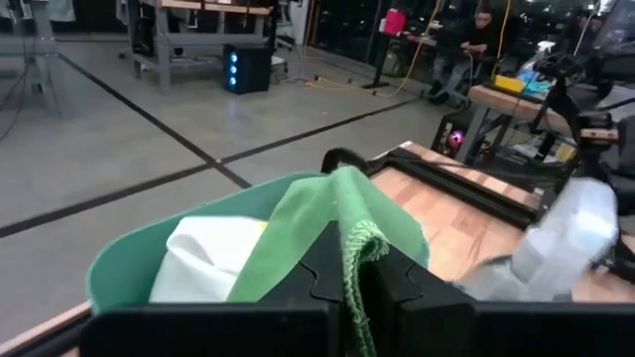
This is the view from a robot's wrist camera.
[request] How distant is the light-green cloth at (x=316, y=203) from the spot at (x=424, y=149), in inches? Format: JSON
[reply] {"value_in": 30.8}
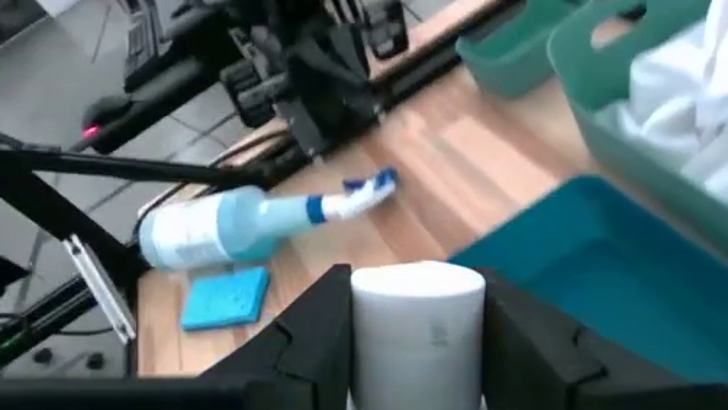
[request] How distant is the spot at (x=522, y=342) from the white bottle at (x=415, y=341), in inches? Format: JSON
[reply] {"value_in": 0.7}
